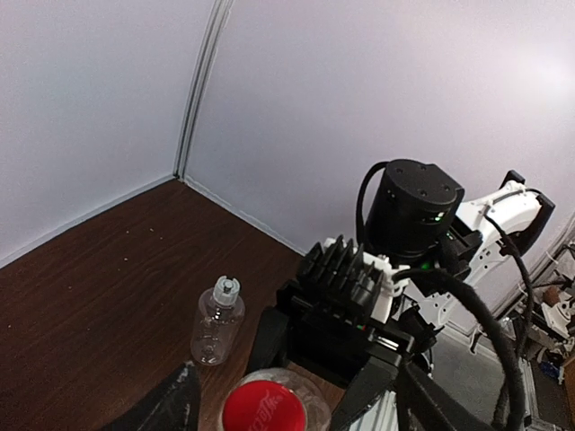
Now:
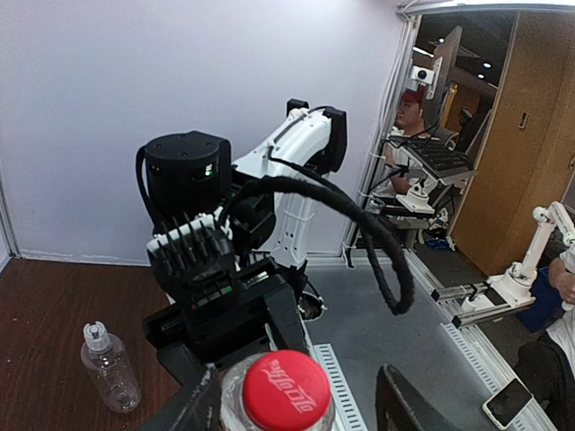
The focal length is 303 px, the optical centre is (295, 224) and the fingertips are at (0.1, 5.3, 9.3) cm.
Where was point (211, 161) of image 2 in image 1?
[445, 209]
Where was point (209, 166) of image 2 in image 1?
[441, 213]
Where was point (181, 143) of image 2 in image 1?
[421, 176]
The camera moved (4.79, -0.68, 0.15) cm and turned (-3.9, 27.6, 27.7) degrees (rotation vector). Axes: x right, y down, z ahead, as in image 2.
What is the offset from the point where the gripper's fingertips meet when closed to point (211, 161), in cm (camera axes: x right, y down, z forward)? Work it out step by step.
Same point in image 1: (445, 209)
Lens distortion: too large to triangulate
Depth by eye ≈ 20.1 cm
Right of the camera ≈ -5.8 cm
Down from the camera ≈ -4.4 cm
From the fingertips = (right, down, depth) - fingertips = (-5.8, -4.4, 20.1) - (0.1, 5.3, 9.3) = (-5.9, -9.7, 10.8) cm
Between the fingers? no
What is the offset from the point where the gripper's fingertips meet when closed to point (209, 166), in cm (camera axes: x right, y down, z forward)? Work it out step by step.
Same point in image 1: (441, 213)
Lens distortion: too large to triangulate
Depth by eye ≈ 20.1 cm
Right of the camera ≈ -5.9 cm
Down from the camera ≈ -4.0 cm
From the fingertips = (right, down, depth) - fingertips = (-5.9, -4.0, 20.1) - (0.1, 5.3, 9.3) = (-6.0, -9.3, 10.8) cm
Between the fingers? no
